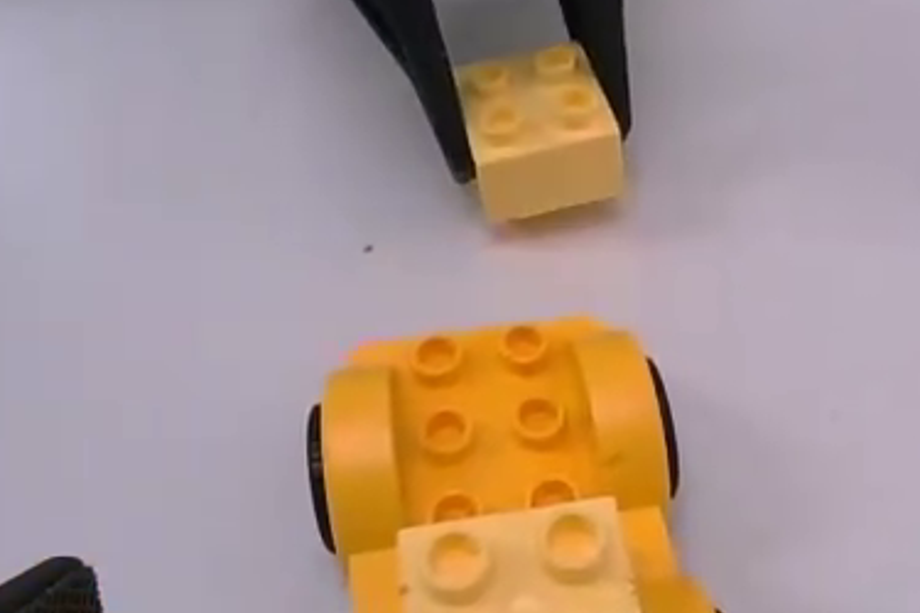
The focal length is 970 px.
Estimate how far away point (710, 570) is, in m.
0.170
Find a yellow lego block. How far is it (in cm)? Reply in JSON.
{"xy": [536, 109], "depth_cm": 21.4}
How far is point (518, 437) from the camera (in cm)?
16.4
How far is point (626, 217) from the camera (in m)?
0.228
